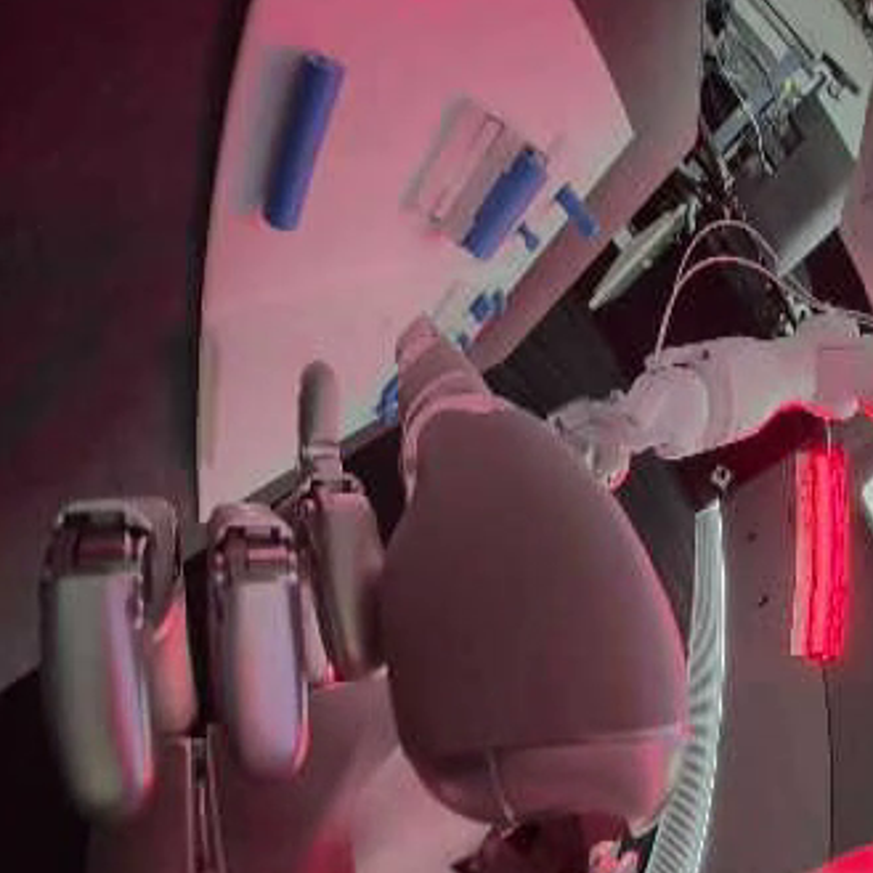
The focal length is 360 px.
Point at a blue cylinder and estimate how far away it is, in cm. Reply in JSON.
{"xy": [516, 189], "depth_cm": 16.8}
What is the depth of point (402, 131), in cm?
13.0
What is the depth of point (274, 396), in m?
0.24
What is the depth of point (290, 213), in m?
0.11
